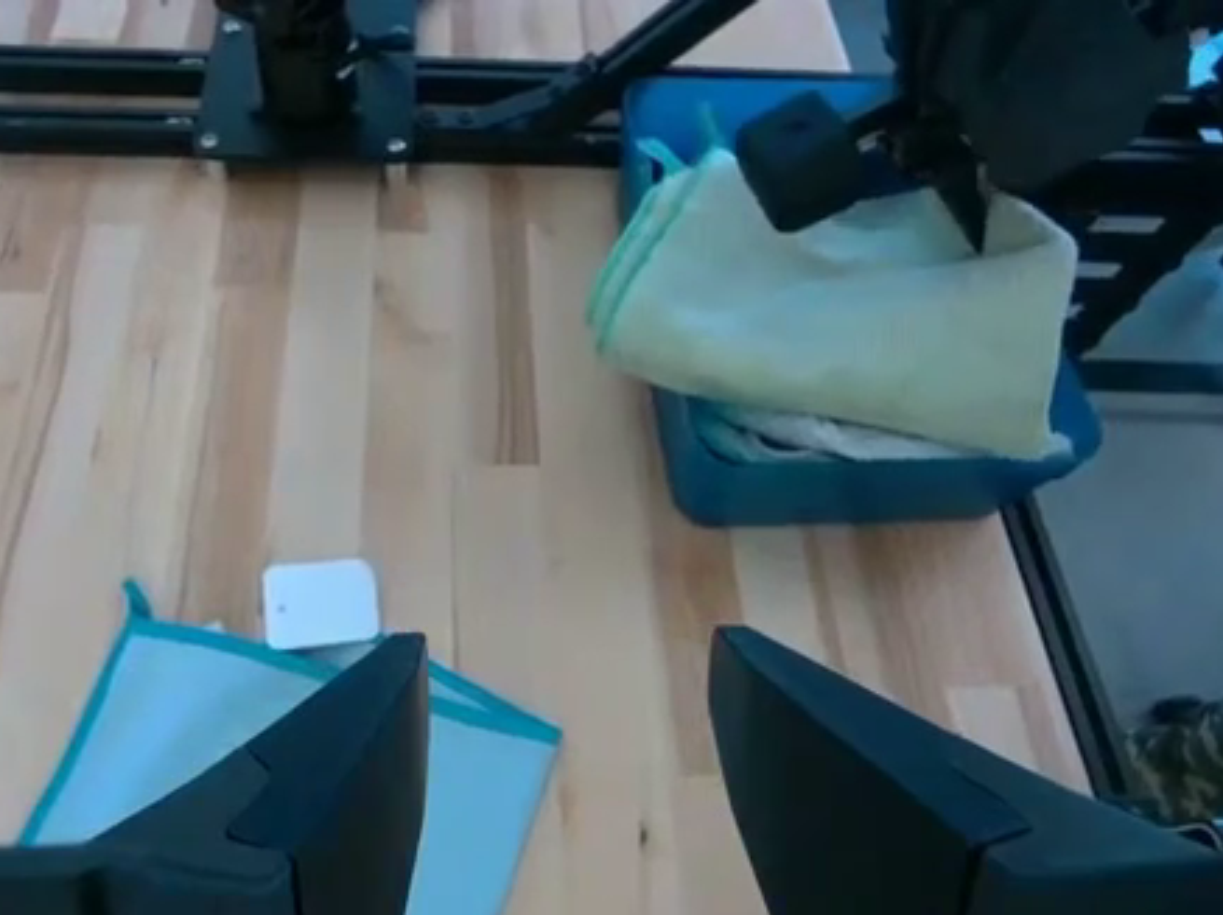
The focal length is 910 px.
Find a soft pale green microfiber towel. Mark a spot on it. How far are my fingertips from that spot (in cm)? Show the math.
Where the fingertips would meet: pixel (565, 671), depth ≈ 11.0 cm
Soft pale green microfiber towel: pixel (849, 320), depth ≈ 38.2 cm
Forward = object depth − fingertip depth = 38.2 − 11.0 = 27.2 cm
Right of the fingertips ≈ 14.5 cm
Down from the fingertips ≈ -10.0 cm
Total distance = √(forward² + right² + down²) = √(27.2² + 14.5² + (-10.0)²) = 32.4 cm
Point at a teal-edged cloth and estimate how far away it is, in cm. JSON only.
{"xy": [197, 686], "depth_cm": 38.6}
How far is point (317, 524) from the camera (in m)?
0.429
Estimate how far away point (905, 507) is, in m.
0.431
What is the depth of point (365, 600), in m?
0.401
